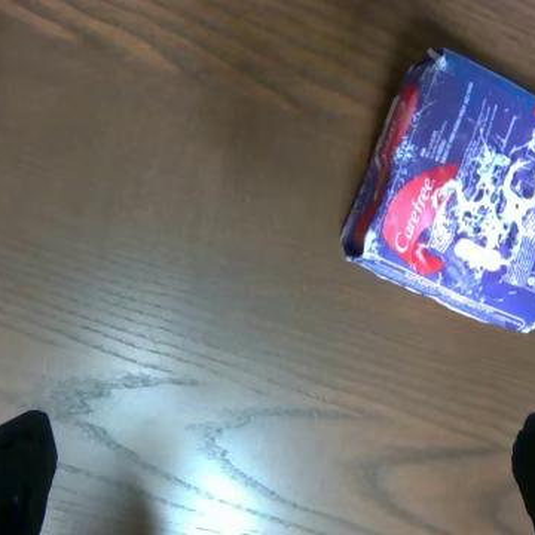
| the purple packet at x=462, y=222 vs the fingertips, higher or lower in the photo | higher |
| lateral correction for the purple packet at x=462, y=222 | right |
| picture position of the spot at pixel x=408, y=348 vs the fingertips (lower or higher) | higher |
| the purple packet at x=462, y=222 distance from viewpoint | 0.26 m |
